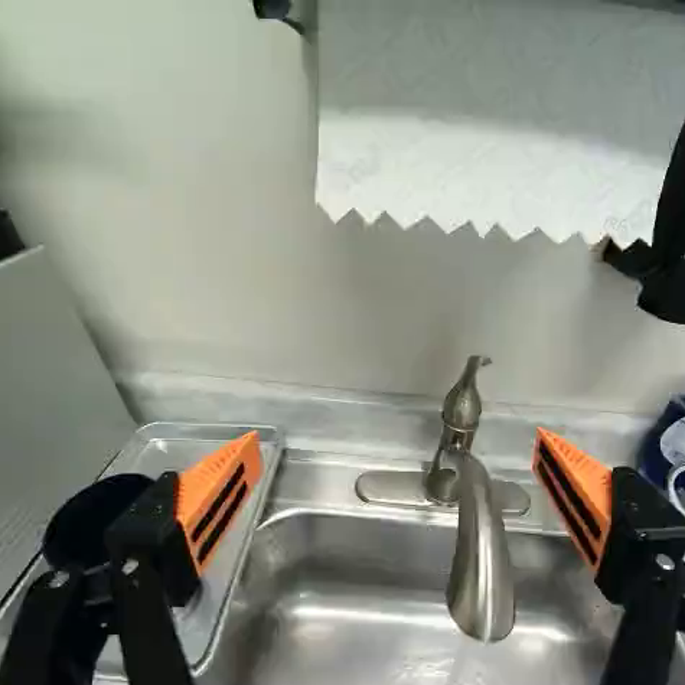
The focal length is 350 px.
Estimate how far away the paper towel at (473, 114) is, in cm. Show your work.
Physical span ≈ 19.1 cm
Endpoints: (319, 104), (679, 128)
Apparent span = sqrt((679 - 319)^2 + (128 - 104)^2) = 361 px
Distance from the camera = focal length * physical span / apparent span = 350 * 19.1 / 361 = 18.5 cm
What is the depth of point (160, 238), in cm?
42.5
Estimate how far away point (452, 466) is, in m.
0.435
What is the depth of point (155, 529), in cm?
10.9
